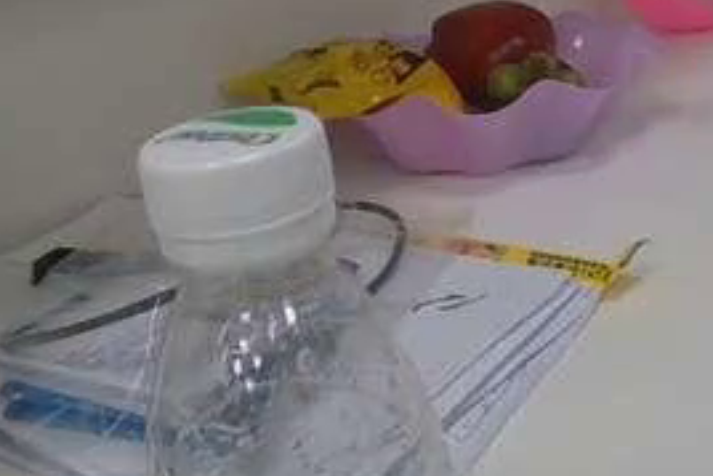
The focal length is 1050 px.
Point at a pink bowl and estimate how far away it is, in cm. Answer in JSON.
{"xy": [546, 123], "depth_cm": 59.2}
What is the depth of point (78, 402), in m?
0.400
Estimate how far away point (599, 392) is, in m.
0.402
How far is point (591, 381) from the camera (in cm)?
41.1
